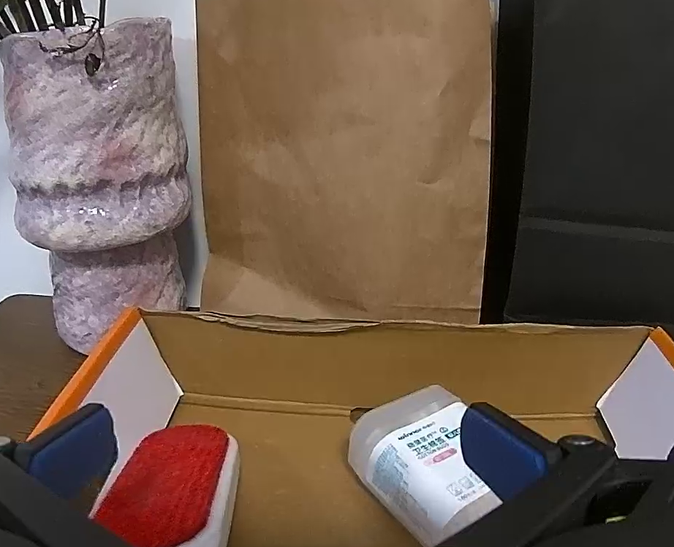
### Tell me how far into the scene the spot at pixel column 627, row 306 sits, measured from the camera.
318 mm

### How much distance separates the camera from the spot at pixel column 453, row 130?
330 mm

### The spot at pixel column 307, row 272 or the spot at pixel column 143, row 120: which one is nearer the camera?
the spot at pixel column 143, row 120

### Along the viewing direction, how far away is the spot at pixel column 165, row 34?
318 mm

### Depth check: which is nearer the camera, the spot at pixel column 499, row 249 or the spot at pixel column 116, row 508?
the spot at pixel column 116, row 508

